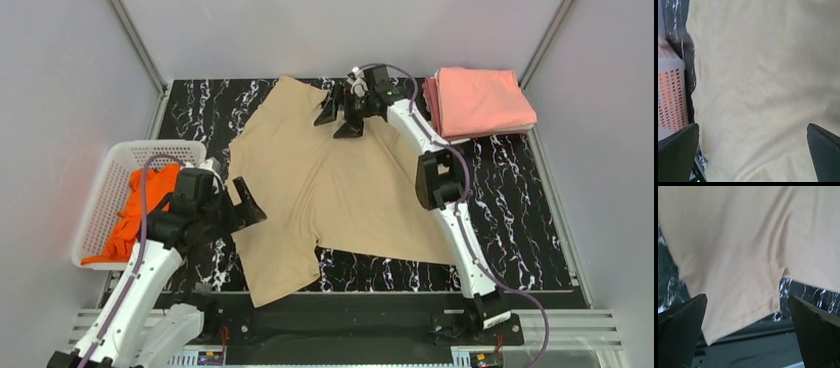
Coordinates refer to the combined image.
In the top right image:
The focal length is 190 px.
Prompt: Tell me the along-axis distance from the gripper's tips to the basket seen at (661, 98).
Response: 0.210 m

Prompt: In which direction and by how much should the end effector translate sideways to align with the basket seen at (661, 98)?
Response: left: 0.219 m

